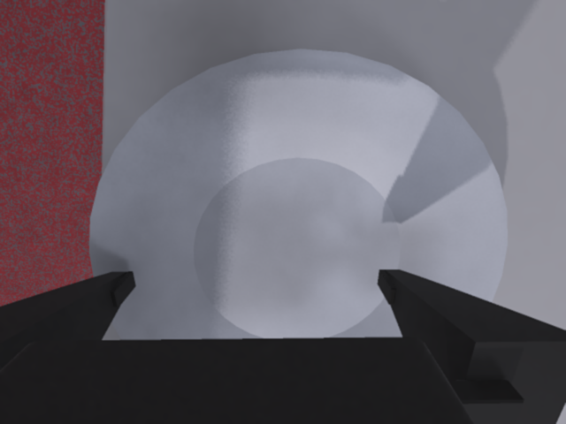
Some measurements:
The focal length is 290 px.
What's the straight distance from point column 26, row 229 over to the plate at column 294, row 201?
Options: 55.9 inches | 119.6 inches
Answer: 55.9 inches
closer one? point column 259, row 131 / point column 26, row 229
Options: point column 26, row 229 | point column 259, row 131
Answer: point column 259, row 131
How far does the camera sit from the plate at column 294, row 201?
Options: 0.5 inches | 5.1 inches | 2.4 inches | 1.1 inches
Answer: 5.1 inches
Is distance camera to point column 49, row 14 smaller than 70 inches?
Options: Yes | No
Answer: Yes
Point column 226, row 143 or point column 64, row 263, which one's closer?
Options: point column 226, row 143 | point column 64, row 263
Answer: point column 226, row 143
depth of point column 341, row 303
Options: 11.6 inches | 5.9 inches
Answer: 5.9 inches
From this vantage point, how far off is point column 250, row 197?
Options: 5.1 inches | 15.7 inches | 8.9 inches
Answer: 5.1 inches
